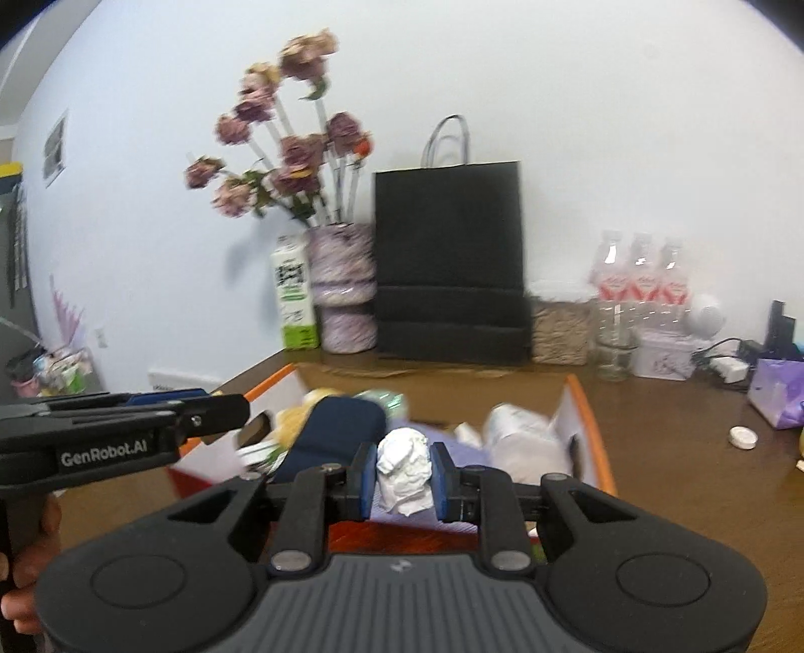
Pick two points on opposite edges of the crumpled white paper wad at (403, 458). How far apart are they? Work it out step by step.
Actual size ~ 3.4 cm
Edges: (402, 427), (406, 517)
Apparent size = sqrt((406 - 402)**2 + (517 - 427)**2) = 90 px
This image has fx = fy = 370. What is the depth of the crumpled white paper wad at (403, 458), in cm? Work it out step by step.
Distance = focal length * actual size / apparent size = 370 * 3.4 / 90 = 14.0 cm
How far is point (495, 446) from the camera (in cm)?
30.5
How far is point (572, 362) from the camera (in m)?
0.57
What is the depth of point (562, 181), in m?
0.56
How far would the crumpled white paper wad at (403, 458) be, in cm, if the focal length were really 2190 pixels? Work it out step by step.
Distance = focal length * actual size / apparent size = 2190 * 3.4 / 90 = 82.7 cm
